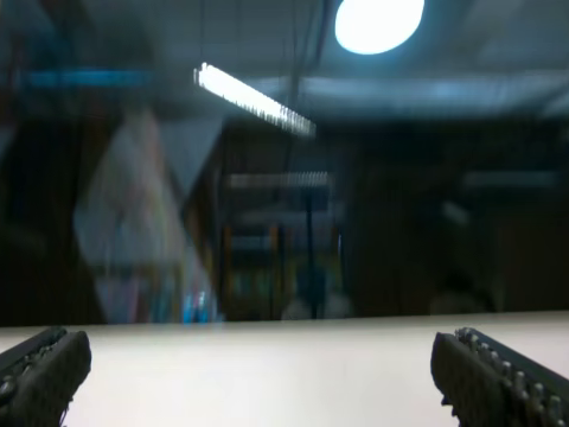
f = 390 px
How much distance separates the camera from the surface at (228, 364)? 0.641 m
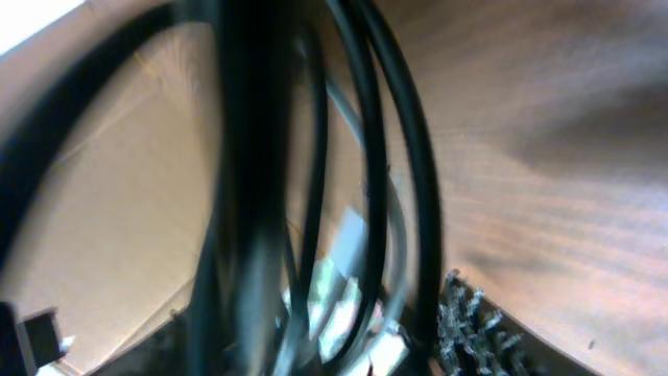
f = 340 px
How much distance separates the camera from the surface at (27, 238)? 0.718 m
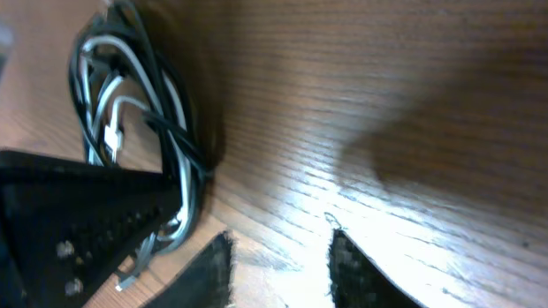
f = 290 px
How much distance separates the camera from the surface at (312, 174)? 0.134 m
